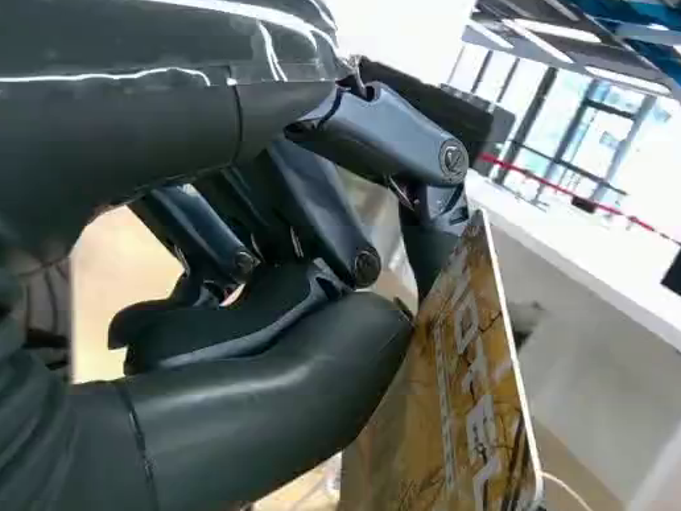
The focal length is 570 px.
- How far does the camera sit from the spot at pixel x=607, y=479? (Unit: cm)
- Looks like 65.6cm.
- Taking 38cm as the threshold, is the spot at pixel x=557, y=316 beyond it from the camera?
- yes
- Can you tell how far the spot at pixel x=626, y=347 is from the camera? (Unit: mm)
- 675mm.
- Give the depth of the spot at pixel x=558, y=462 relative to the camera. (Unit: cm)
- It's about 68.3cm away.
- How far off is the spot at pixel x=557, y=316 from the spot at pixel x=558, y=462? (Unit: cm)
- Close to 20.6cm.
